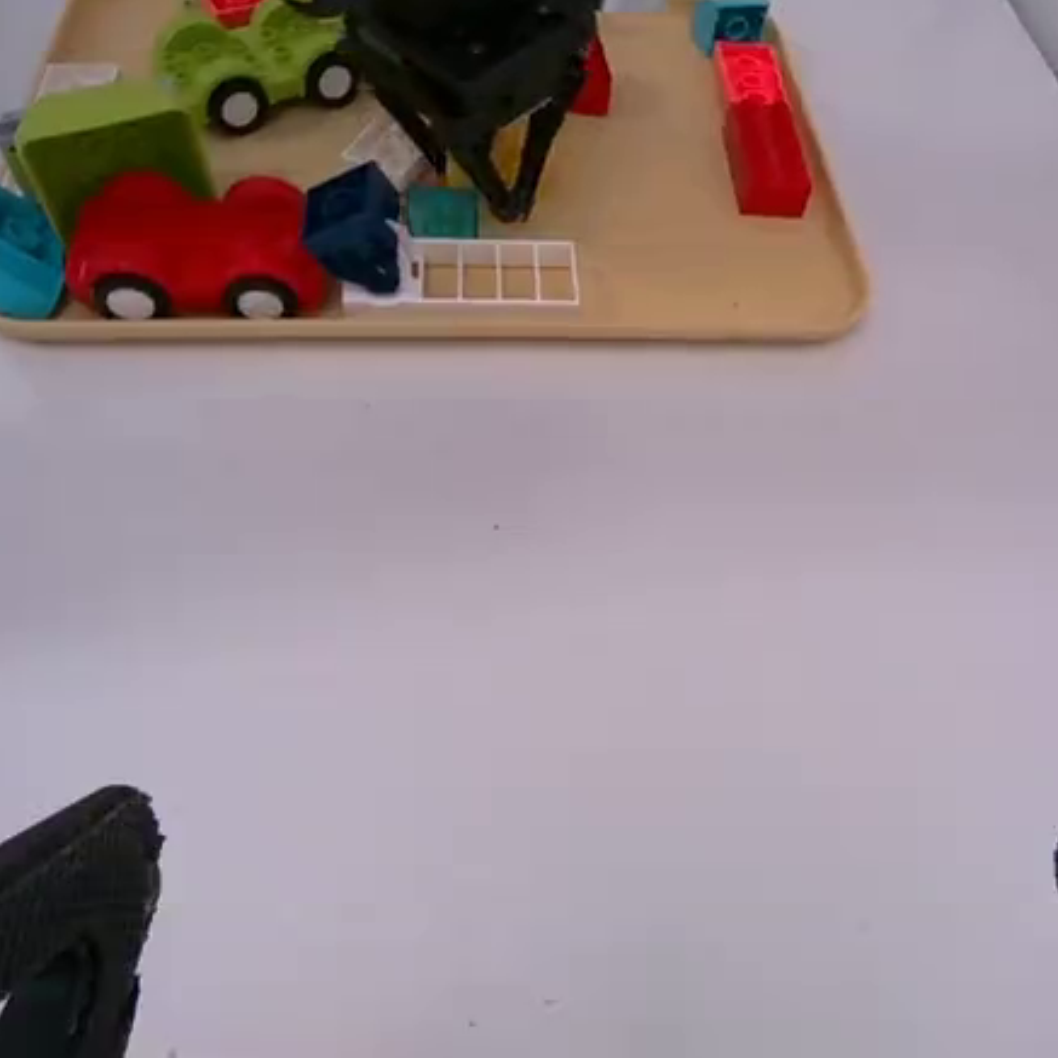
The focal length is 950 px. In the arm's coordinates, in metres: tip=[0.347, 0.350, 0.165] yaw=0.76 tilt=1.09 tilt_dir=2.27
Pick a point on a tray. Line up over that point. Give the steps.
Tray: pixel (681, 286)
Spot straight below the gripper: (527, 1054)
Gap right in the image ≈ 0.053 m
Gap up in the image ≈ 0.298 m
Image right, in the arm's axes = (cos(yaw), sin(yaw)) = (cos(0.76), sin(0.76)) = (0.725, 0.689)
Image up, in the arm's axes = (-sin(yaw), cos(yaw)) = (-0.689, 0.725)
Move = gap right × image right + gap up × image up = 0.053 × (0.725, 0.689) + 0.298 × (-0.689, 0.725) = (-0.167, 0.253) m
Goal = tip + move = (0.347, 0.350) + (-0.167, 0.253) = (0.180, 0.603) m
Length of the move = √((-0.167)² + 0.253²) = 0.303 m
Lined up already (within 0.02 m)? 0.303 ≥ 0.02, so no
